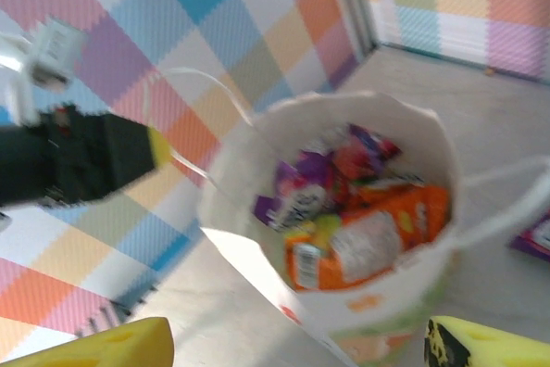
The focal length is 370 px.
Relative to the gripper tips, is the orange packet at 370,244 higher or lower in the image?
higher
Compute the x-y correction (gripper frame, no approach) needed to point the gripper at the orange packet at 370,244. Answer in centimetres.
6.1 cm to the right and 9.0 cm down
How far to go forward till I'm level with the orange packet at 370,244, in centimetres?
about 18.0 cm
